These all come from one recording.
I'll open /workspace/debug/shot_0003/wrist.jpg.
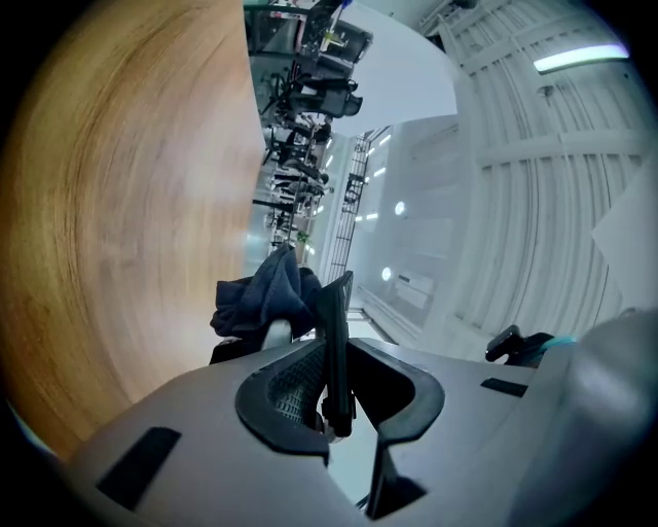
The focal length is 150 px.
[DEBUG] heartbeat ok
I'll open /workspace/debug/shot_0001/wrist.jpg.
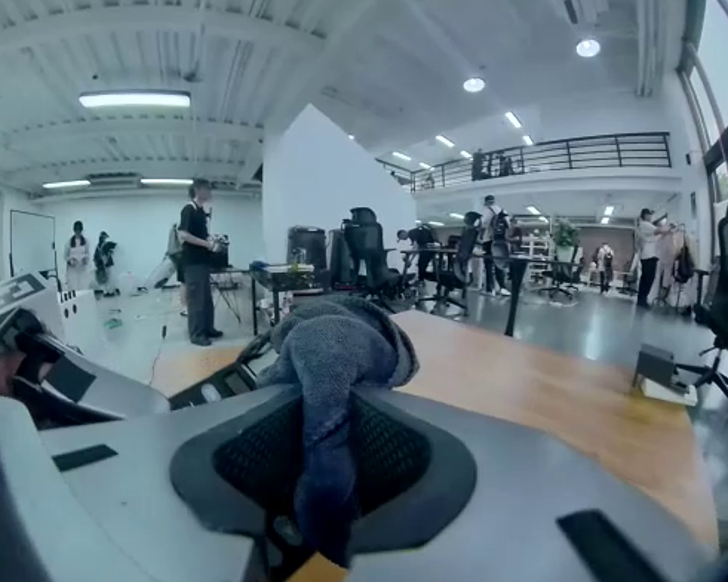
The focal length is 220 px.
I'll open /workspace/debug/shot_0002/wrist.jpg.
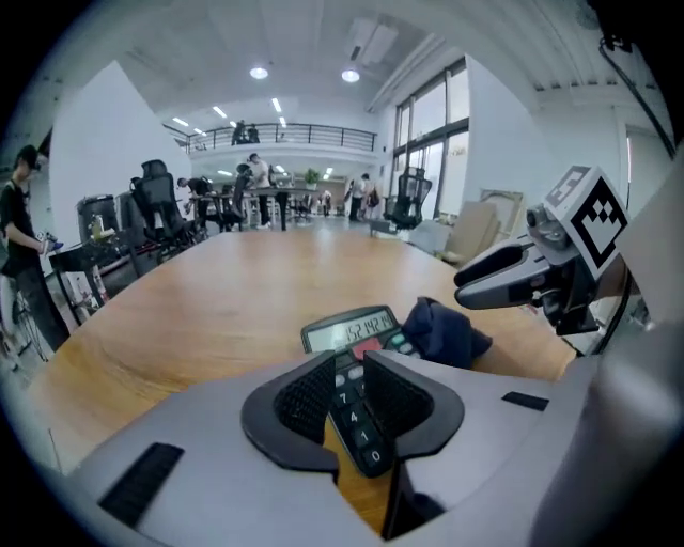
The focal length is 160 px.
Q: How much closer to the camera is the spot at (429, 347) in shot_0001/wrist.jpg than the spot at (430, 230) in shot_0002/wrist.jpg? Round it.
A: 1.9 meters.
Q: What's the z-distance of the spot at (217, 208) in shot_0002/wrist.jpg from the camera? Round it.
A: About 1.9 meters.
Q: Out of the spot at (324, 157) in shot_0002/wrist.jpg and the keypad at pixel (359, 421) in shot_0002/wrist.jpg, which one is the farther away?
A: The spot at (324, 157) in shot_0002/wrist.jpg.
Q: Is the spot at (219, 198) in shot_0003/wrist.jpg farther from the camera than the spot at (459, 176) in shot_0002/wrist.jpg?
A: No.
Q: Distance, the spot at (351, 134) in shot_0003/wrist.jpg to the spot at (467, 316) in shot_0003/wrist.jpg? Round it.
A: About 5.7 meters.
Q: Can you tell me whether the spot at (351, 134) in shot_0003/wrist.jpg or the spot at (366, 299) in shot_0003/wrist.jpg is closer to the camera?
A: The spot at (351, 134) in shot_0003/wrist.jpg.
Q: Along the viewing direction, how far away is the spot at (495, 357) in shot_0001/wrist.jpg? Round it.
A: About 0.6 meters.
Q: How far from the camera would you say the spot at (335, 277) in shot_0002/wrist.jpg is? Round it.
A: About 0.4 meters.
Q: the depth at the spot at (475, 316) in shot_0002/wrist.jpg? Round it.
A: About 0.3 meters.
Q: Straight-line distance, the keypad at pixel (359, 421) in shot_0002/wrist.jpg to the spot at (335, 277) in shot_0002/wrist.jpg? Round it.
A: About 0.3 meters.
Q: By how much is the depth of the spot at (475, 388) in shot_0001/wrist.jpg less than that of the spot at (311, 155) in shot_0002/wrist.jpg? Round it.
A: 4.2 meters.
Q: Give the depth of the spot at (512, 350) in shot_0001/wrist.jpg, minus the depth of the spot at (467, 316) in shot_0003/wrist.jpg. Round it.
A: -0.8 meters.
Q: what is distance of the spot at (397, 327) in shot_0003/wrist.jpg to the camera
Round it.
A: About 4.9 meters.
